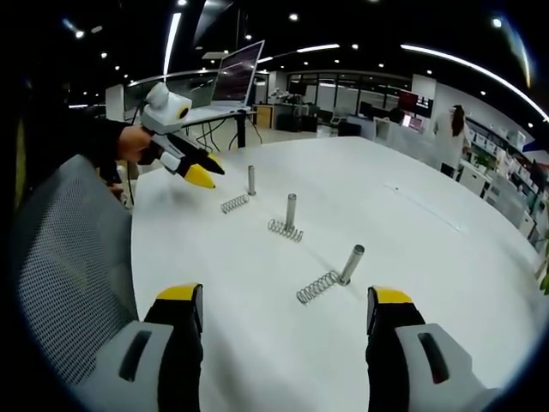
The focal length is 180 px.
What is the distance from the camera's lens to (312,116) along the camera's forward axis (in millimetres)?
4613

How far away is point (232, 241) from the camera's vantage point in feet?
0.805

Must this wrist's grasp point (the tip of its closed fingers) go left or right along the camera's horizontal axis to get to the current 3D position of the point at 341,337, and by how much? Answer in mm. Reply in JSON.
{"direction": "right", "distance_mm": 55}

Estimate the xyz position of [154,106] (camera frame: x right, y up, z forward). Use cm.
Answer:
(-19.1, 15.6, 19.0)

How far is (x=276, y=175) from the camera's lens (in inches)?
17.04

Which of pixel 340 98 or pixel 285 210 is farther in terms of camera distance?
pixel 340 98

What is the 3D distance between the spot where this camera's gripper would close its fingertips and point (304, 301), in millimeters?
65

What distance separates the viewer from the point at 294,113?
4462 millimetres

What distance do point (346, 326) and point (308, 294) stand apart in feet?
0.183

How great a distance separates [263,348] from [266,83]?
683.2 centimetres

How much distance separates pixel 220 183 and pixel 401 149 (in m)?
1.204

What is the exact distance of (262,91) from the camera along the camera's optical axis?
533.9cm

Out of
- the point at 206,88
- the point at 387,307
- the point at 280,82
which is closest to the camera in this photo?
the point at 387,307

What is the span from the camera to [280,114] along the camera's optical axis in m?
4.444

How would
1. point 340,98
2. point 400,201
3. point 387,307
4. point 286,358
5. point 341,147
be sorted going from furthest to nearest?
point 340,98 → point 341,147 → point 400,201 → point 286,358 → point 387,307

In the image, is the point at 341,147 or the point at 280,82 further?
the point at 280,82

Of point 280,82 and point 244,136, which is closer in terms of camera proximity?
point 244,136

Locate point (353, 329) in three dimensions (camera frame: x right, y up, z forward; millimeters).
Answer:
(74, -122, 146)

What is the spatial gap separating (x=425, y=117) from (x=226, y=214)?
11.313 feet

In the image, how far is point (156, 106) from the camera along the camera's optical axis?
19.1 centimetres

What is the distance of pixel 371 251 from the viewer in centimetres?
23.8

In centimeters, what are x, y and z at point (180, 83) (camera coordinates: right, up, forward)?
(-330.8, 413.5, 419.9)

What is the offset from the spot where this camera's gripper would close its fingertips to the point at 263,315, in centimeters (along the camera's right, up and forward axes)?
(-2.2, -4.5, 3.5)

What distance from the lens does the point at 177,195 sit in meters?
0.341

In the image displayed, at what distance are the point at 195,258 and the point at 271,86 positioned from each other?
22.304 ft

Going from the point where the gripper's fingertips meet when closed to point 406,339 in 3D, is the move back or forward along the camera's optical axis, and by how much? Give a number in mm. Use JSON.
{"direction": "back", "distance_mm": 79}

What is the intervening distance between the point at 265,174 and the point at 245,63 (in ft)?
1.338
